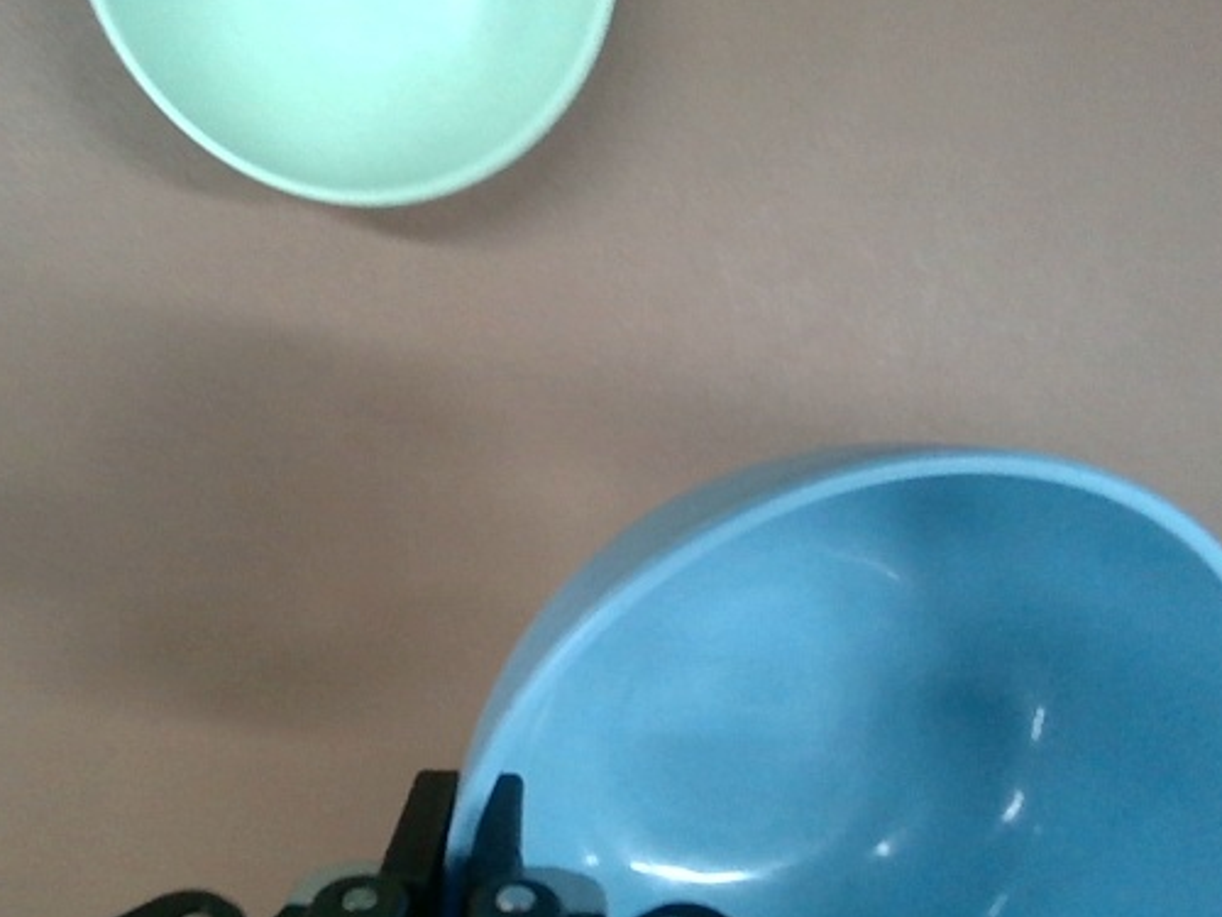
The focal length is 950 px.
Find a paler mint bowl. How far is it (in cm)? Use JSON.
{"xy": [345, 28], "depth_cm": 27.9}
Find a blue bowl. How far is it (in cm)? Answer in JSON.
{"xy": [907, 737], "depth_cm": 18.4}
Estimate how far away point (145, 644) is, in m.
0.327
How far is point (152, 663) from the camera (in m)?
0.329
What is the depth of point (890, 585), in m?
0.174
